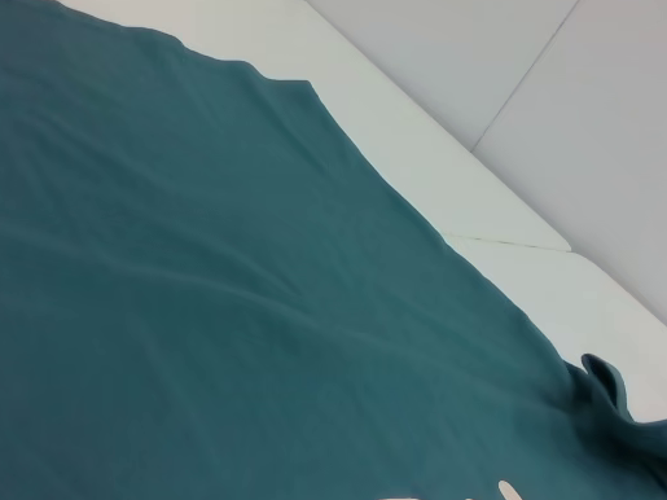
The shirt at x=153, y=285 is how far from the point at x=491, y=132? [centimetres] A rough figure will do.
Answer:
70 centimetres
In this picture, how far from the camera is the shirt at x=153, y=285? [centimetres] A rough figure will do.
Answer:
37 centimetres
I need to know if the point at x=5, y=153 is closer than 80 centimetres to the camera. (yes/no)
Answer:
yes
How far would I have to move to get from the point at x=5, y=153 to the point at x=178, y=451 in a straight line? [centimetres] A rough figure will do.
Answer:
19 centimetres
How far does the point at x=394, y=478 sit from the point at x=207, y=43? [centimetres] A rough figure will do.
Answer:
50 centimetres
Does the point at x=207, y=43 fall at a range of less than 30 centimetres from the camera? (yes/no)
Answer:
no
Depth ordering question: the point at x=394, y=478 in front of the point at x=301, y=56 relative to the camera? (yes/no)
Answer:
yes
